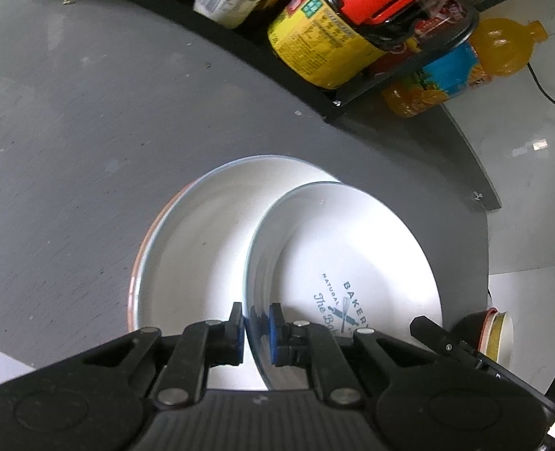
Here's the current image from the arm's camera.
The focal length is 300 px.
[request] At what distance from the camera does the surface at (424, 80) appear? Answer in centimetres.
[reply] 33.3 cm.
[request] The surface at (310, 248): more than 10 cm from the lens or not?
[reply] Yes.
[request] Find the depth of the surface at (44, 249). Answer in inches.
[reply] 5.5 in.
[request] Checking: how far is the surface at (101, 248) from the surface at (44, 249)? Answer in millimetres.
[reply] 39 mm.
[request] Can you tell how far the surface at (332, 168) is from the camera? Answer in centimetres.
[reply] 29.3 cm.
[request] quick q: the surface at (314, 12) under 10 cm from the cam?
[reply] No.
